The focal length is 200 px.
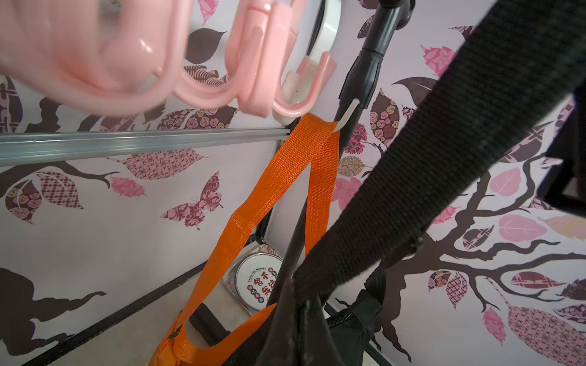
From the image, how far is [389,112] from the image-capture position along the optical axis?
54.0 centimetres

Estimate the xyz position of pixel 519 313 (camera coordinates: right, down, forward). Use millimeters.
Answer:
(506, 291, 460)

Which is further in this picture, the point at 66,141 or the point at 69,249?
the point at 69,249

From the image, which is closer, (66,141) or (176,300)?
(66,141)

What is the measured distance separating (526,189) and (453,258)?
0.209 meters

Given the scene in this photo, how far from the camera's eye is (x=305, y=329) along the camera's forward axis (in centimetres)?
6.4

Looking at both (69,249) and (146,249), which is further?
(146,249)

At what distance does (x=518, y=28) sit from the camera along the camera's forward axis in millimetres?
47

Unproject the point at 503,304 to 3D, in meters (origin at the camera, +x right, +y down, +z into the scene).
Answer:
(0.484, 0.282, 0.474)

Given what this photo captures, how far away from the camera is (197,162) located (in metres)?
0.519

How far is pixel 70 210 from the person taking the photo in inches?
14.01

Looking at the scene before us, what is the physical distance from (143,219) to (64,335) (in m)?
0.262

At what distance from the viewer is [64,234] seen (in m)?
0.366

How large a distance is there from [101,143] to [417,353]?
0.906 metres

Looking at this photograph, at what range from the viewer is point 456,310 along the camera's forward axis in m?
0.531

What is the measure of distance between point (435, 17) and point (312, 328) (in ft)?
2.011

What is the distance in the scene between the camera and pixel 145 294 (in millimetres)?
562
